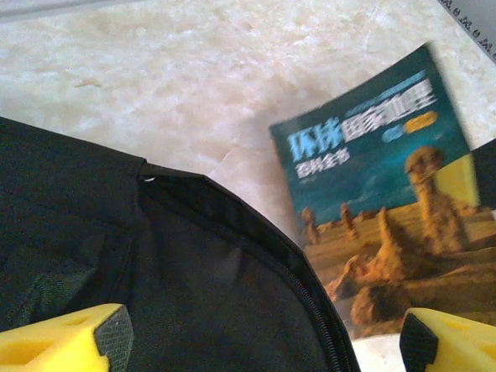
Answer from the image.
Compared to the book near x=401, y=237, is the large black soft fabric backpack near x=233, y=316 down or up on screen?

down

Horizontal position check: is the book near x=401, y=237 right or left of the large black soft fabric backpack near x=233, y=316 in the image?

right

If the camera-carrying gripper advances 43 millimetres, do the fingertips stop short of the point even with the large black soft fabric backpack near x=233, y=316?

yes

